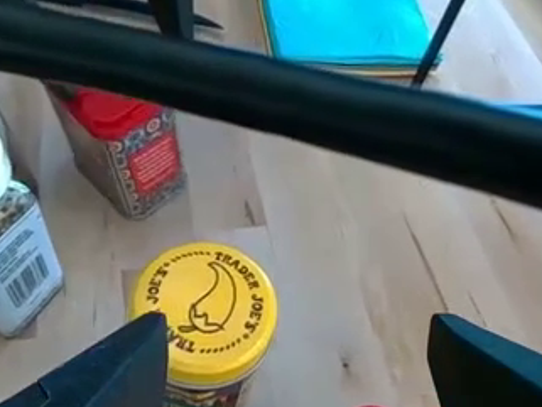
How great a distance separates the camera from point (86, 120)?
25.8 centimetres

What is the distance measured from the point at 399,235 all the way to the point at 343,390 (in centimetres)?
10.8

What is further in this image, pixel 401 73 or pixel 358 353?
pixel 401 73

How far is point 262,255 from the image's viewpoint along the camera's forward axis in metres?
0.315

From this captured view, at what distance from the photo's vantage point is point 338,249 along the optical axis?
32.5 cm

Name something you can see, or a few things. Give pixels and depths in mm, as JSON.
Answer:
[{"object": "yellow-lidded jar", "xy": [203, 316], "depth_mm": 170}]

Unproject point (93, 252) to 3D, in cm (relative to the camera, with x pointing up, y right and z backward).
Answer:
(-2.7, -9.9, -30.0)

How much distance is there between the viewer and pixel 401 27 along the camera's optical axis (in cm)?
43.4

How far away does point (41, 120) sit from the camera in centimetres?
35.1

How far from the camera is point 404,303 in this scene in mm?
311

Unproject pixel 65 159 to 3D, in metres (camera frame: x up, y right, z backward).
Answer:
(0.027, -0.127, -0.334)

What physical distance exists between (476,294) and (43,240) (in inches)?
9.46

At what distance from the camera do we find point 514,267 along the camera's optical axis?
0.338 metres

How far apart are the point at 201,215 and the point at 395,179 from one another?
0.432ft

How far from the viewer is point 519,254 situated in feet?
1.130

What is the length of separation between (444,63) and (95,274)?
0.318 m

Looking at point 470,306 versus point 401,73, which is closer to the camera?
point 470,306

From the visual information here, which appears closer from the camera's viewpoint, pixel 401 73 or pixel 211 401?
pixel 211 401
